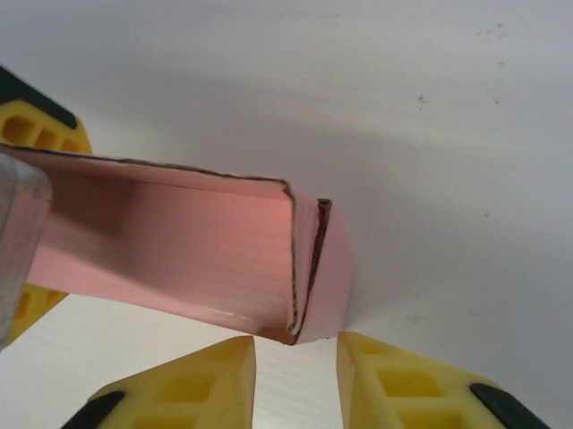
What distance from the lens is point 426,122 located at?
0.21 metres

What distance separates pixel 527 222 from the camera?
0.18 m

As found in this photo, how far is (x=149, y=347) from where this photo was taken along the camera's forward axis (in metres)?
0.20

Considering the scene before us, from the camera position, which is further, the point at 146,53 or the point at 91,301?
the point at 146,53

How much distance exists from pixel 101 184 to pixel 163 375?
5.8 cm

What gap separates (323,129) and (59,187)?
0.16 meters

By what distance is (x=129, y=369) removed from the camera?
204mm

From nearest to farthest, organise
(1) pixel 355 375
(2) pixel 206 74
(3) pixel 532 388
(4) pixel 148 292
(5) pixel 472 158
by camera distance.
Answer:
(1) pixel 355 375
(4) pixel 148 292
(3) pixel 532 388
(5) pixel 472 158
(2) pixel 206 74

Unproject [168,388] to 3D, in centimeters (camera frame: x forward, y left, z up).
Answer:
(7.1, 2.4, -3.5)

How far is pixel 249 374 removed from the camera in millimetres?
85

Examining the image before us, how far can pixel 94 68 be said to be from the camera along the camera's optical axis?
0.29 metres

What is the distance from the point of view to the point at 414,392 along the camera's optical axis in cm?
7.3

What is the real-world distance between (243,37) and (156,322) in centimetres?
21.2

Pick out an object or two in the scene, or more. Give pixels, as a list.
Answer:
- box [179, 250]

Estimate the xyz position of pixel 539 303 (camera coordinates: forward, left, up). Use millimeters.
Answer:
(173, -125, -44)

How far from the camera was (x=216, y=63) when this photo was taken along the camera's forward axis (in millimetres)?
261

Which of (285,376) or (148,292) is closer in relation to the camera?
(148,292)
